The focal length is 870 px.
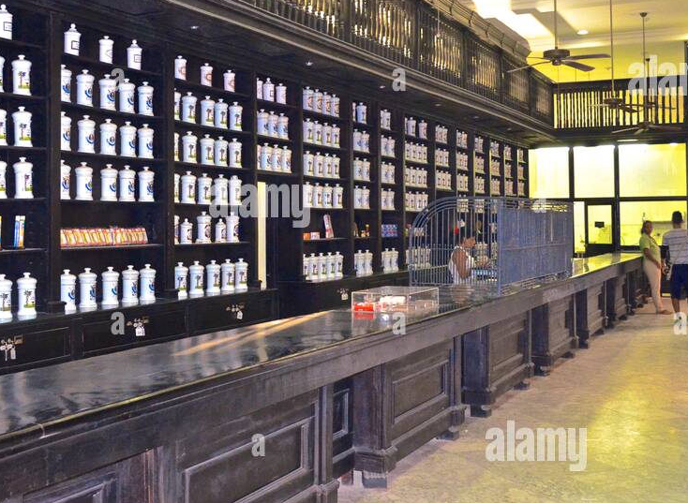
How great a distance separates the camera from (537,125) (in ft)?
47.1

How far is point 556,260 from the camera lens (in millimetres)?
8848

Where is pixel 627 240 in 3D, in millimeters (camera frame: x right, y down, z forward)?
(5397, -218, 17250)

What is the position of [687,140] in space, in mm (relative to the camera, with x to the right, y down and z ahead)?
(6190, -2026, 16415)

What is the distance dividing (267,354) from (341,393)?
113 centimetres

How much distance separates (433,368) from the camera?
5.58 m

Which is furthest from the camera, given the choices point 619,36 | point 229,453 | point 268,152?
point 619,36

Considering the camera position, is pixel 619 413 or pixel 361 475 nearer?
pixel 361 475

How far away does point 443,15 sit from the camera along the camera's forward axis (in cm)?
1072

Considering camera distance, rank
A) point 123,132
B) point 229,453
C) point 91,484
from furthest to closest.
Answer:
point 123,132, point 229,453, point 91,484

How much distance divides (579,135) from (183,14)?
38.6 ft

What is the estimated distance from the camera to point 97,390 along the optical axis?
111 inches

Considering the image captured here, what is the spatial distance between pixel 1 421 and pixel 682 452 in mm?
4471

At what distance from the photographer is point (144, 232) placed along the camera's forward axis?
20.6ft

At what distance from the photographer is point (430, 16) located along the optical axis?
10249 millimetres

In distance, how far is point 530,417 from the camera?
21.2 feet

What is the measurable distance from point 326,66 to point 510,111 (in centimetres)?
552

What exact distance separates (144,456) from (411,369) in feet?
8.37

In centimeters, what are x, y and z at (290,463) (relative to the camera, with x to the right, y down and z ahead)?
(-24, 94, 383)

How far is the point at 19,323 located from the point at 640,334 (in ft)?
27.7

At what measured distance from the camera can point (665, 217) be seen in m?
17.0

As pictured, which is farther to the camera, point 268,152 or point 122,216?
point 268,152

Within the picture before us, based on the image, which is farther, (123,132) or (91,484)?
(123,132)
